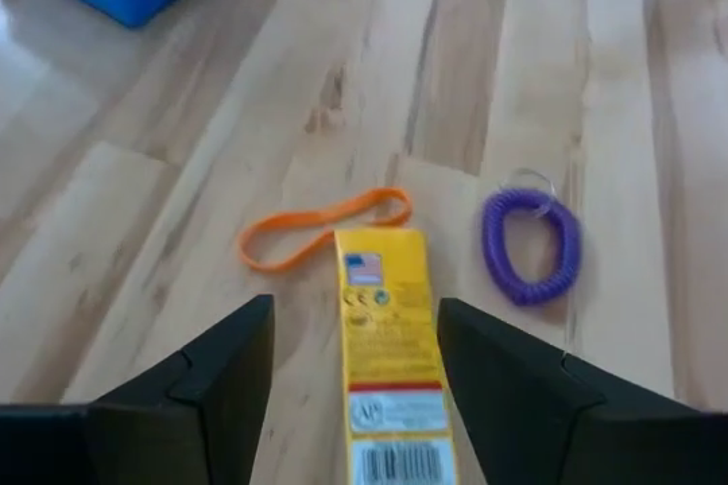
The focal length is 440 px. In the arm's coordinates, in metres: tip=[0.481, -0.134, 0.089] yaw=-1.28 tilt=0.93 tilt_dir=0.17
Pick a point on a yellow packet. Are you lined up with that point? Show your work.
Yellow packet: at (401, 451)
Going straight down, the gripper lands at: (317, 387)
Error right in the picture ≈ 0.025 m
Error up in the picture ≈ -0.023 m
Picture right, in the arm's axes = (cos(yaw), sin(yaw)) = (cos(-1.28), sin(-1.28)) = (0.287, -0.958)
Picture up, in the arm's axes = (-sin(yaw), cos(yaw)) = (0.958, 0.287)
Move = error right × picture right + error up × picture up = 0.025 × (0.287, -0.958) + (-0.023) × (0.958, 0.287) = (-0.015, -0.031) m
Goal = tip + move = (0.481, -0.134) + (-0.015, -0.031) = (0.466, -0.165) m
Distance to move = √((-0.015)² + (-0.031)²) = 0.034 m
Lined up (within 0.02 m)? 0.034 ≥ 0.02, so no
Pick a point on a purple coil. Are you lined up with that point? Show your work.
Purple coil: at (526, 294)
Going straight down, the gripper lands at: (317, 387)
Error right in the picture ≈ 0.082 m
Error up in the picture ≈ 0.035 m
Picture right, in the arm's axes = (cos(yaw), sin(yaw)) = (cos(-1.28), sin(-1.28)) = (0.287, -0.958)
Picture up, in the arm's axes = (-sin(yaw), cos(yaw)) = (0.958, 0.287)
Move = error right × picture right + error up × picture up = 0.082 × (0.287, -0.958) + 0.035 × (0.958, 0.287) = (0.057, -0.069) m
Goal = tip + move = (0.481, -0.134) + (0.057, -0.069) = (0.538, -0.203) m
Distance to move = √(0.057² + (-0.069)²) = 0.089 m
Lined up (within 0.02 m)? 0.089 ≥ 0.02, so no
